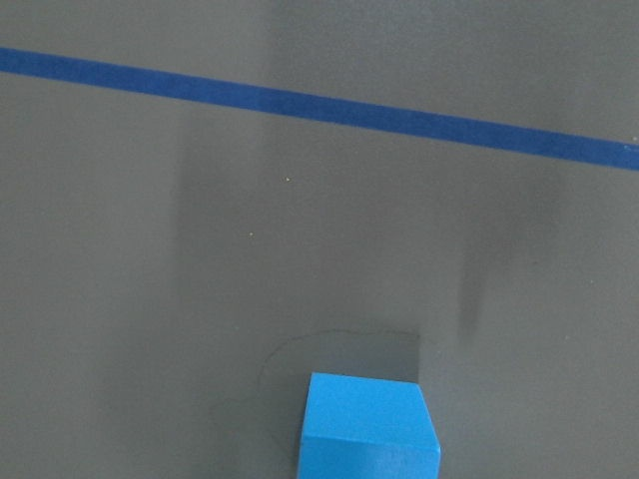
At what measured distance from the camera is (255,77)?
7.60 inches

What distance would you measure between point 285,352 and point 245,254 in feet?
0.160

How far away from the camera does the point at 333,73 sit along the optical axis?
19.1cm

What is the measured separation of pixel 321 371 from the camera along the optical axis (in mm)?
212

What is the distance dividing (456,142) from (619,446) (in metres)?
0.159

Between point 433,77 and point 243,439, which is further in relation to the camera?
point 243,439

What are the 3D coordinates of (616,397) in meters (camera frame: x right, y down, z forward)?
(0.134, 0.072, 0.206)

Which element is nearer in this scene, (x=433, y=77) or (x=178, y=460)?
(x=433, y=77)

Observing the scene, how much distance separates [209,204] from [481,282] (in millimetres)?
124

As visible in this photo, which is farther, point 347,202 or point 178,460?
point 178,460

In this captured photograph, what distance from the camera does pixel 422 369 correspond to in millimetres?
209

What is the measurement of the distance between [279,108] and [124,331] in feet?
0.406

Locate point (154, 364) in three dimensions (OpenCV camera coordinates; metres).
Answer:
(-0.077, 0.059, 0.215)

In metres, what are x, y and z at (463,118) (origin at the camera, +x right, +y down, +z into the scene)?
(0.060, -0.050, 0.191)

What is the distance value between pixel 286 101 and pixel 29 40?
113 mm

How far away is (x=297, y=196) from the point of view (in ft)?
0.655

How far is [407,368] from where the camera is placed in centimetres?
20.9

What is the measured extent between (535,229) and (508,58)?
0.235 ft

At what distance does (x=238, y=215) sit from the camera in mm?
202

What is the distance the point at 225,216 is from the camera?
0.202m

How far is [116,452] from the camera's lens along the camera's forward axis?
222 millimetres
